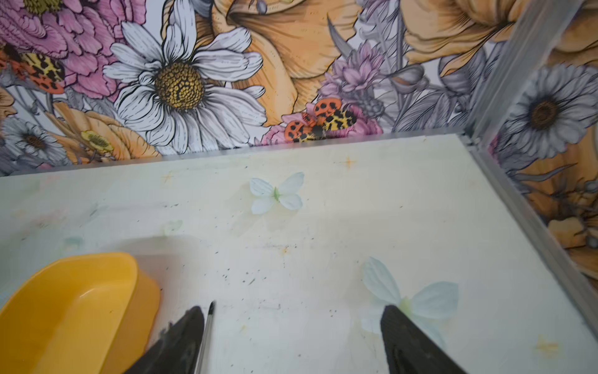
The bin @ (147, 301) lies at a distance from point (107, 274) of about 0.106 metres.
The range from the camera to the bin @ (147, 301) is 0.250 metres.
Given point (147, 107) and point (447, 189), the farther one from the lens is point (147, 107).
